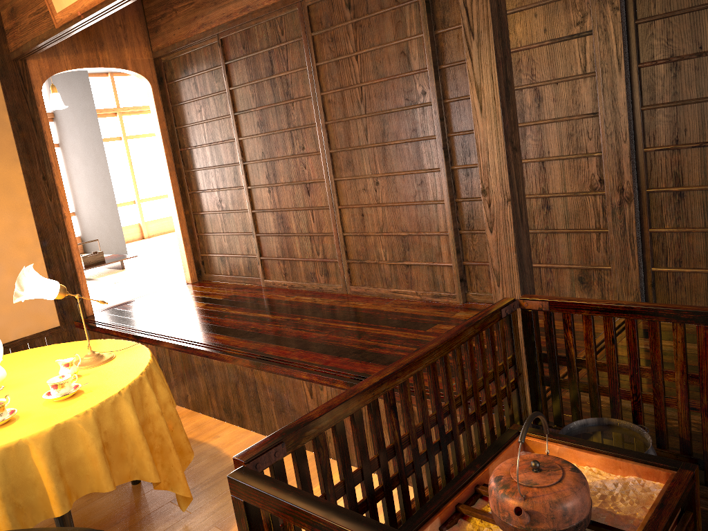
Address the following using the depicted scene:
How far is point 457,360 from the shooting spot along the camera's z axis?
1749mm

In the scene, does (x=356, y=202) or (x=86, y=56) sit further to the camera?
(x=86, y=56)

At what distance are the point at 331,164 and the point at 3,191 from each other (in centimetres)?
241

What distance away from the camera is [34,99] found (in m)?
4.59

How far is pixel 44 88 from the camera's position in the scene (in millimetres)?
12692

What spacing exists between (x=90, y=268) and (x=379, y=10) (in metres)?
4.67

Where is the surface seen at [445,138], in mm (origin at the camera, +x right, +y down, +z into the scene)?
(532, -633, 3557)

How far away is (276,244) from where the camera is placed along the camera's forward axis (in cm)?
480

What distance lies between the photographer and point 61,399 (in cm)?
238

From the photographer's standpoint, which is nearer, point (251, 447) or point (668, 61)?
point (251, 447)

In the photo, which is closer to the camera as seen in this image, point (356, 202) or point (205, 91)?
point (356, 202)

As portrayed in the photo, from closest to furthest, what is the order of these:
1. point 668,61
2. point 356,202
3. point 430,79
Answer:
point 668,61 → point 430,79 → point 356,202

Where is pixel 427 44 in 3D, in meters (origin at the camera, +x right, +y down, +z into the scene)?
(0.41, -1.14, 3.45)

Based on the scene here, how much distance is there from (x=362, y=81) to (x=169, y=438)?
2385 mm

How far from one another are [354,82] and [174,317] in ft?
6.92

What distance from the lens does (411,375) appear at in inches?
61.9

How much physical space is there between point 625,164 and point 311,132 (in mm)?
2129

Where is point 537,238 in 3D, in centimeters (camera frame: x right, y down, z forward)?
(100, -5, 334)

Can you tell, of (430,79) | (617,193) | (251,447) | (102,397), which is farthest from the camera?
(430,79)

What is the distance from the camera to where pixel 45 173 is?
465 centimetres

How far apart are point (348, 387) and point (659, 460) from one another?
1.63m

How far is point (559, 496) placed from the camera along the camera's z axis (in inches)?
44.8

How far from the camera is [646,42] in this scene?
2766 mm
